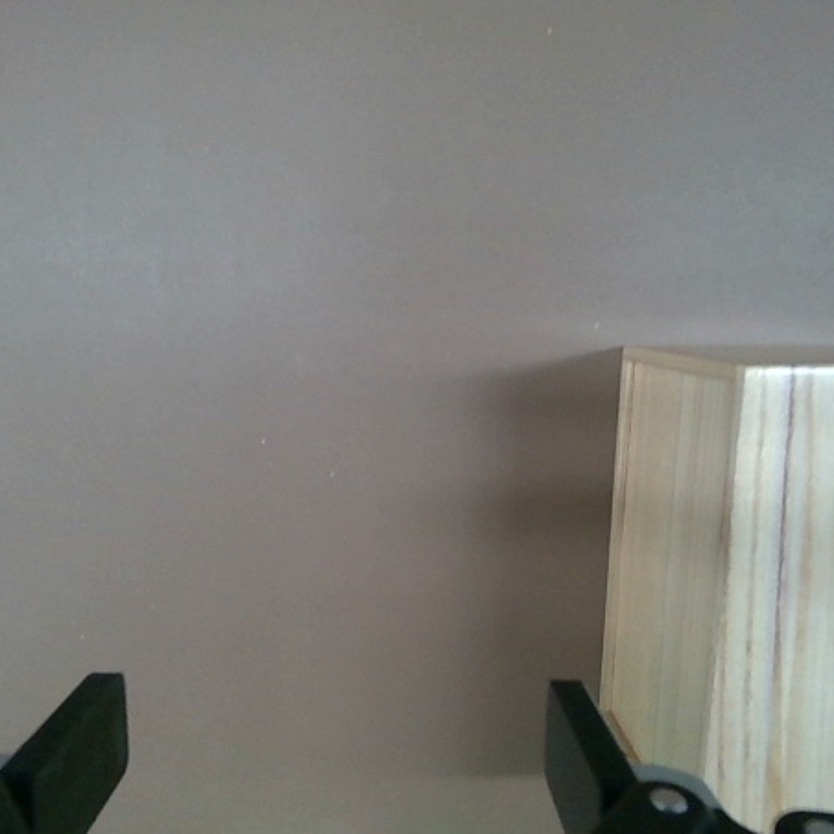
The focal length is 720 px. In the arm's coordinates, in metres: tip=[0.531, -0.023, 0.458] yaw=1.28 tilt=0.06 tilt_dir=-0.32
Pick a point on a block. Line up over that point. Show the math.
Block: at (785, 663)
Where the gripper would land: (371, 441)
Gap right in the image: about 0.255 m
Gap up in the image: about -0.114 m
Image right, in the arm's axes = (cos(yaw), sin(yaw)) = (cos(1.28), sin(1.28)) = (0.287, 0.958)
Image up, in the arm's axes = (-sin(yaw), cos(yaw)) = (-0.958, 0.287)
Move = gap right * image right + gap up * image up = 0.255 * (0.287, 0.958) + (-0.114) * (-0.958, 0.287) = (0.182, 0.212) m
Goal = tip + move = (0.531, -0.023) + (0.182, 0.212) = (0.713, 0.189) m
Distance to move = sqrt(0.182^2 + 0.212^2) = 0.279 m
Lined up before the move (within 0.02 m)? 0.279 >= 0.02, so no
